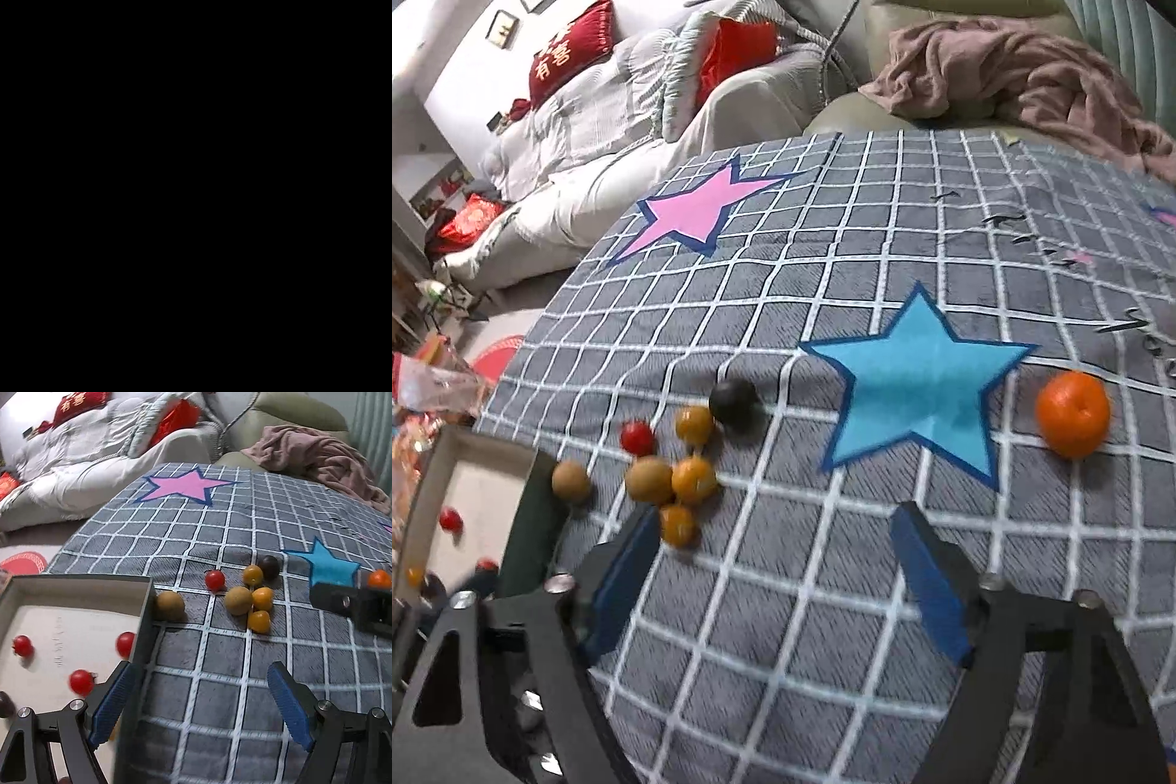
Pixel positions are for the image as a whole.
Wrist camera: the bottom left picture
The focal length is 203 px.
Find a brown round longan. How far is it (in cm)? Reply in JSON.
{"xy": [170, 605], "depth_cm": 17.3}
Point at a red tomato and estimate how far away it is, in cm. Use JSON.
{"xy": [215, 580], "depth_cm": 19.7}
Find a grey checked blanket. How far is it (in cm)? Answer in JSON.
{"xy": [232, 700], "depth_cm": 14.4}
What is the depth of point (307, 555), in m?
0.237
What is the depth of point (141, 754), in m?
0.119
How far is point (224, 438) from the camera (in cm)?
79.4
